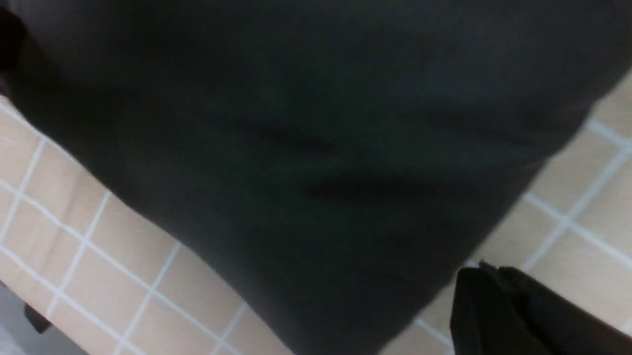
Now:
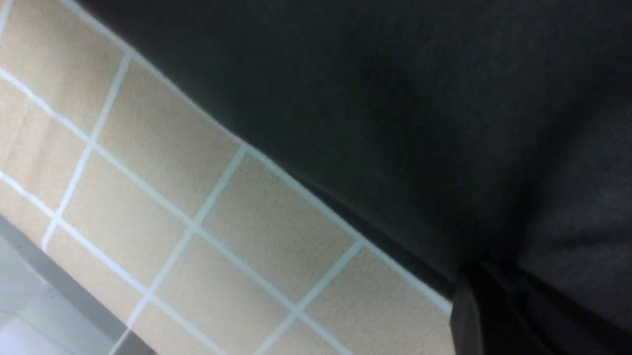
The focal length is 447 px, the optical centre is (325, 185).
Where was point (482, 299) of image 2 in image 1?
on the gripper
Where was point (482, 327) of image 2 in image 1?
on the gripper
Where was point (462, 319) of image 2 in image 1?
on the gripper
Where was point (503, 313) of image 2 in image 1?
on the gripper
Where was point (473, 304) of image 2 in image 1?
on the gripper
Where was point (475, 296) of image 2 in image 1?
on the gripper
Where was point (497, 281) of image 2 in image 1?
on the gripper
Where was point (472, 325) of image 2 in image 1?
on the gripper
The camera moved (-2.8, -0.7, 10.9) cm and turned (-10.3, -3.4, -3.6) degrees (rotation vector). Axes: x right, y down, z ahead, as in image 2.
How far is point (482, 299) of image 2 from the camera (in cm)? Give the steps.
In image 1: it moves with the camera, so can't triangulate
Estimated depth ≈ 9.3 cm
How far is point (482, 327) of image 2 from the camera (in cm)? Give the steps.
In image 1: it moves with the camera, so can't triangulate
Estimated depth ≈ 8.4 cm
